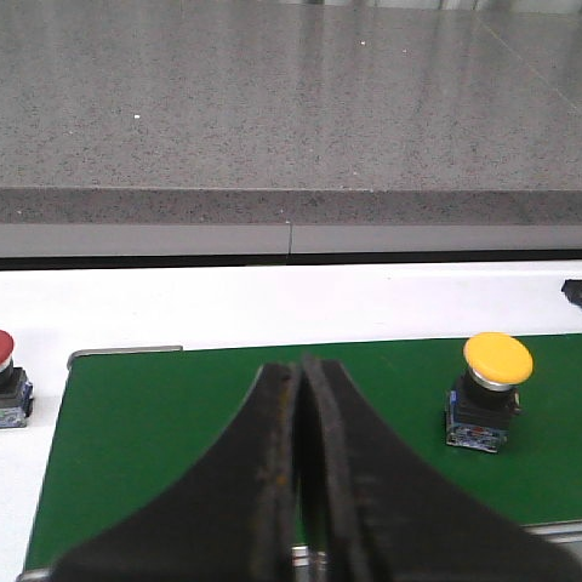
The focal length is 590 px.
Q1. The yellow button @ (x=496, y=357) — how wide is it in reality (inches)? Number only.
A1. 1.5

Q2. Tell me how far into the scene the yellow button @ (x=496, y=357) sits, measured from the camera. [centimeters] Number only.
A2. 35.1

